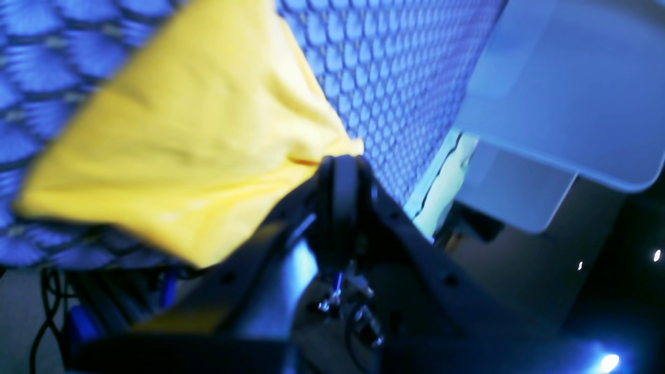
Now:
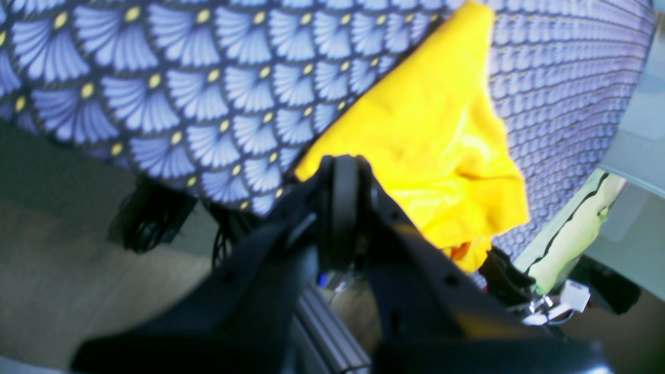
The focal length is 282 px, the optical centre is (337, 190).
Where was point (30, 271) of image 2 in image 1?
out of view
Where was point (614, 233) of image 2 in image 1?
[476, 178]
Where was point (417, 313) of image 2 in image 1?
on the gripper
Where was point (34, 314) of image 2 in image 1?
out of view
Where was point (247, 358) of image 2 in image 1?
on the gripper
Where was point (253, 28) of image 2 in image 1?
out of view
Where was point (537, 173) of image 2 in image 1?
[399, 141]
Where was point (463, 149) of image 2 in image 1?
[283, 137]
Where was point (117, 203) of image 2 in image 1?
out of view
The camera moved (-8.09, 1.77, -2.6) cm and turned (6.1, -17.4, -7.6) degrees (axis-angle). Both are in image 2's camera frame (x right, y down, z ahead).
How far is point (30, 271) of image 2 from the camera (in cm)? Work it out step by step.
Match in image 1: out of view, so can't triangulate
Estimated depth ≈ 75.8 cm
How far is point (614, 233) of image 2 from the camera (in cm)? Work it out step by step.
Match in image 1: (476, 178)
Lens distortion: small
With the camera's turn undone = (476, 178) rotated by (-6.1, 17.4, 7.6) degrees = (605, 239)
Parallax in x = 605 - 614 = -9 px, too small to triangulate
Estimated depth ≈ 122.6 cm
